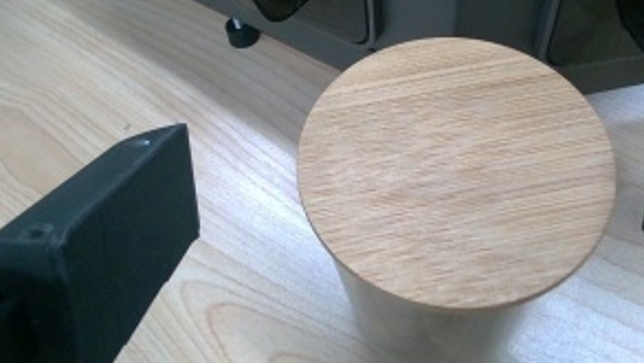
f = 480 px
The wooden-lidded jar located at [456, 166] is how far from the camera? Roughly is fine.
10 centimeters

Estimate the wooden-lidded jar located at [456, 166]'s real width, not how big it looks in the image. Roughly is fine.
6 centimeters

